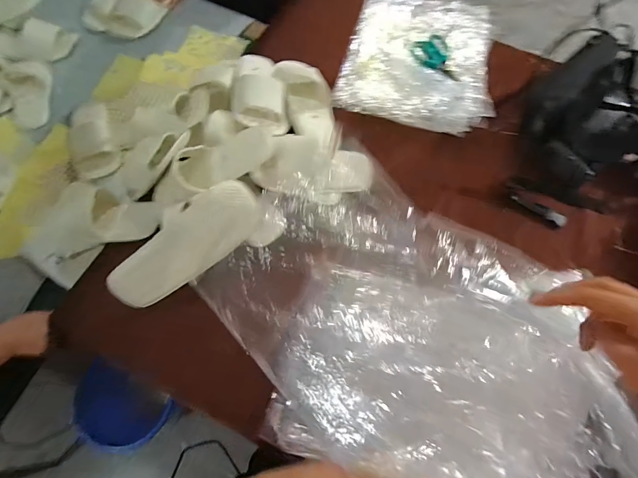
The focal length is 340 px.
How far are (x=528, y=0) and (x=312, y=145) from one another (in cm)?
215.2

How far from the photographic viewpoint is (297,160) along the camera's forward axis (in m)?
0.591

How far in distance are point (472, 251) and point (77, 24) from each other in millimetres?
1191

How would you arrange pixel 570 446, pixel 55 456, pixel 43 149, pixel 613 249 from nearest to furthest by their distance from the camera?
1. pixel 570 446
2. pixel 613 249
3. pixel 43 149
4. pixel 55 456

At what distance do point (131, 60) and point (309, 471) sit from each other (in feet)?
3.313

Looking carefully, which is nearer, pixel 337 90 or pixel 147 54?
pixel 337 90

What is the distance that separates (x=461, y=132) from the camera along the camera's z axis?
2.290ft

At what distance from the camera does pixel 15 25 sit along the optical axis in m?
0.842

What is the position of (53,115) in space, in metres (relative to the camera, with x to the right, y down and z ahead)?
(-0.677, -0.316, 0.863)

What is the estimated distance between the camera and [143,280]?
55.5 cm

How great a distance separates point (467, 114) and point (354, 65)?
269 millimetres

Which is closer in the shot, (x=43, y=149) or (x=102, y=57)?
(x=43, y=149)

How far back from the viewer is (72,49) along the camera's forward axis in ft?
3.035

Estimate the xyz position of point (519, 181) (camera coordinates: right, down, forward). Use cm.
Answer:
(38.3, -11.0, 64.6)

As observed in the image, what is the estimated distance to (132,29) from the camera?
988 mm

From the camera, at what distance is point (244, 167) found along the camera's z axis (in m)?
0.605

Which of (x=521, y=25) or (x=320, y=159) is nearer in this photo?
(x=320, y=159)

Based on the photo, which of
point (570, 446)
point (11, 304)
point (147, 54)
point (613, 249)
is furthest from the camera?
point (147, 54)

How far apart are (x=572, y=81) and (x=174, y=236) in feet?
2.540

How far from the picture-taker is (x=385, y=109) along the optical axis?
701mm

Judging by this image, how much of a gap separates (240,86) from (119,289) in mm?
438

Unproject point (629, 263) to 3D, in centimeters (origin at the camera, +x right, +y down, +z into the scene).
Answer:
(55.1, 4.3, 59.8)

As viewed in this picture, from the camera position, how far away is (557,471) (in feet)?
1.522
